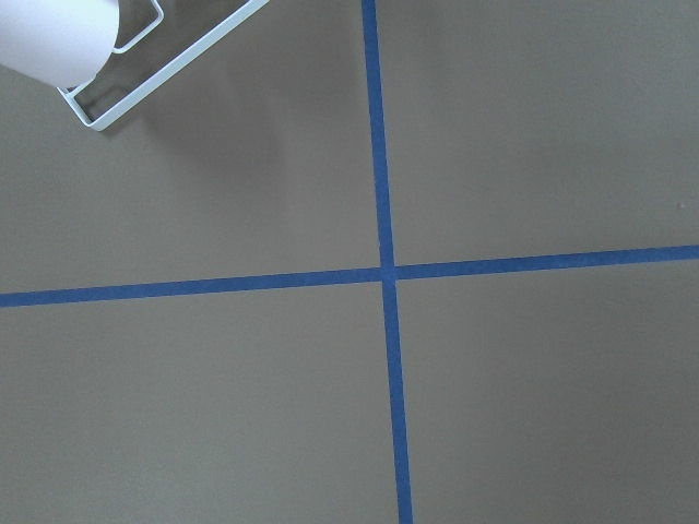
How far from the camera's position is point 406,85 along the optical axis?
358mm

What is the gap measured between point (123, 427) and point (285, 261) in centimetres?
17.2

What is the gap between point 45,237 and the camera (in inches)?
14.75

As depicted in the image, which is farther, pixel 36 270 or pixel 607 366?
pixel 36 270

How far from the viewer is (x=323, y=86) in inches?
14.22

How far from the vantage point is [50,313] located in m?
0.38

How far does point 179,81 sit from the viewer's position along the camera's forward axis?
1.204 feet

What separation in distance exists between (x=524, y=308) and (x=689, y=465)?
0.16m

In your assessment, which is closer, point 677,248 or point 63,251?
point 677,248

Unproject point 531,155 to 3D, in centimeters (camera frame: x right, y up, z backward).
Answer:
(12.6, 7.6, -35.4)

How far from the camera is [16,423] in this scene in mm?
378

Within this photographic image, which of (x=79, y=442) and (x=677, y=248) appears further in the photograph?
(x=79, y=442)

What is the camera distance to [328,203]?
1.189 ft

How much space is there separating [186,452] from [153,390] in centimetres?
5.1

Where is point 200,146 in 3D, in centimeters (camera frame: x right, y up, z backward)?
(-10.8, 8.5, -36.7)

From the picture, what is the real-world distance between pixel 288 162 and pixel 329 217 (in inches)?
1.94

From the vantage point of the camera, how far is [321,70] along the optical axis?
36.1cm

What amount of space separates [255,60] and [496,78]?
171 millimetres

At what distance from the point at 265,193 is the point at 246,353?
0.12m

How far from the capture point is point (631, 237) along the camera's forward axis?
1.150 ft

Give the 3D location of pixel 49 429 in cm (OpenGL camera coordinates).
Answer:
(-22.4, -12.3, -37.7)
